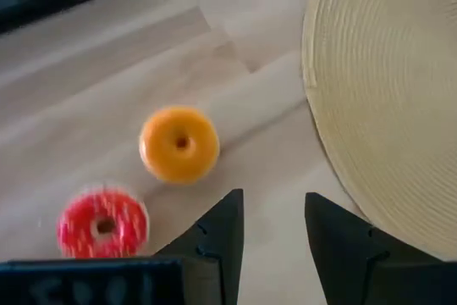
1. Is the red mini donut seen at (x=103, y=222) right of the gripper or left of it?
left
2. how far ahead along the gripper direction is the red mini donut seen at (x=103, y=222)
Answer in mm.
35
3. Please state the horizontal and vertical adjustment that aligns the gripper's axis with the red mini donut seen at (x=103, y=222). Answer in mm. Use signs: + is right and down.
-95, 33
